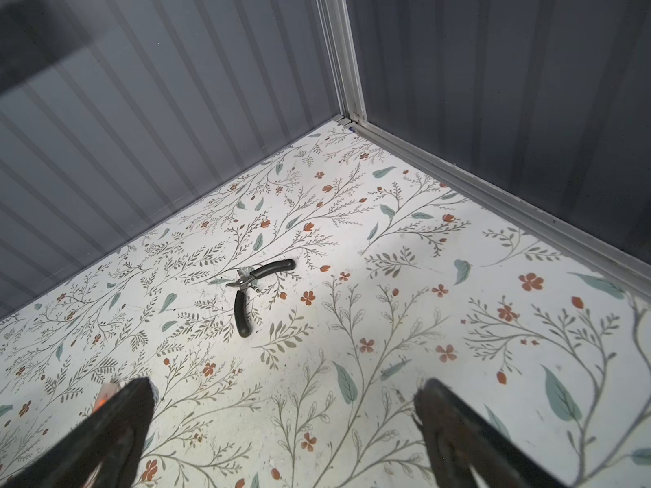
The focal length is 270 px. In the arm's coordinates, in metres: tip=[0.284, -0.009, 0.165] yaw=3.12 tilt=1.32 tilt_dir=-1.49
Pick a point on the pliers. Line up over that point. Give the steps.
Pliers: pixel (241, 312)
Spot straight below the gripper: (363, 477)
Offset right in the picture: about -0.106 m
Offset up in the picture: about 0.143 m
Picture right, in the arm's axes = (cos(yaw), sin(yaw)) = (cos(3.12), sin(3.12)) = (-1.000, 0.022)
Picture up, in the arm's axes = (-sin(yaw), cos(yaw)) = (-0.022, -1.000)
Move = offset right * picture right + offset up * picture up = -0.106 * (-1.000, 0.022) + 0.143 * (-0.022, -1.000) = (0.103, -0.145) m
Target = tip + move = (0.284, -0.009) + (0.103, -0.145) = (0.387, -0.154) m
Length of the move = sqrt(0.103^2 + (-0.145)^2) = 0.178 m
Lined up before moving (within 0.02 m)? 0.178 >= 0.02, so no
